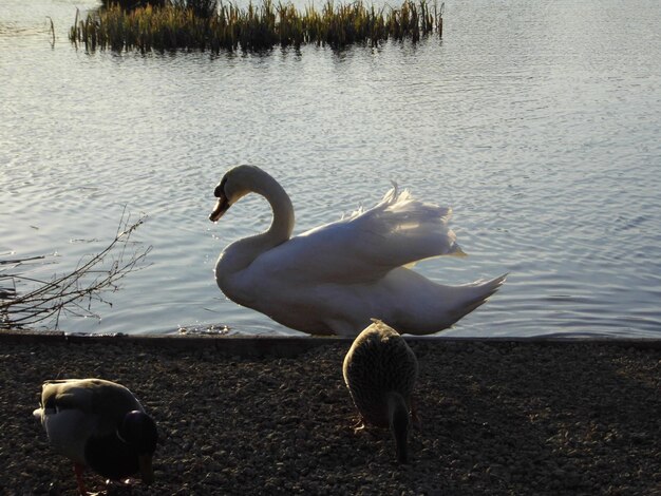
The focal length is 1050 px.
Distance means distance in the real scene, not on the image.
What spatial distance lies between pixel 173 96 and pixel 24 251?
377 inches

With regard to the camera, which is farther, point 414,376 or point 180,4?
point 180,4

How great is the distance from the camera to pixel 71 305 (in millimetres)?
8320

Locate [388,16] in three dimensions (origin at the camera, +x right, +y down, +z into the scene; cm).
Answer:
(150, -605, 2739)

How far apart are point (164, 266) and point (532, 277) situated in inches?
127

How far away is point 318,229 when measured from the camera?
6.62 metres

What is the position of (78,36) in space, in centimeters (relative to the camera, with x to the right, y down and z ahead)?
(-639, -537, 2661)

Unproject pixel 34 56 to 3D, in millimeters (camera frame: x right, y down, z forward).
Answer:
(-6820, -4413, 24156)

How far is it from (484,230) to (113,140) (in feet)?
21.7

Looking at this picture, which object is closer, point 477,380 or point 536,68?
point 477,380

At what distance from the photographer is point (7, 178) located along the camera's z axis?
40.8ft

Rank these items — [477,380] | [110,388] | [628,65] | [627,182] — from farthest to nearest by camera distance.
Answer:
[628,65] → [627,182] → [477,380] → [110,388]

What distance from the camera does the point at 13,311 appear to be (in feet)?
23.9

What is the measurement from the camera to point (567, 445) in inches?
177

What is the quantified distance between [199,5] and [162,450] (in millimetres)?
26252

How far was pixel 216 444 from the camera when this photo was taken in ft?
14.9

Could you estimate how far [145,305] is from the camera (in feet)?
27.9

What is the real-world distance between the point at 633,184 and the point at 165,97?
9.74 metres

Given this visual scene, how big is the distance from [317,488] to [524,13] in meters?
29.9

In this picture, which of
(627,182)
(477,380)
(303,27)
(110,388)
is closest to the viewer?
(110,388)

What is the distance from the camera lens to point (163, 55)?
2519 cm

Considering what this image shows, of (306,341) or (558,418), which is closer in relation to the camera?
(558,418)

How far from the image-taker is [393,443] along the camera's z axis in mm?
4547
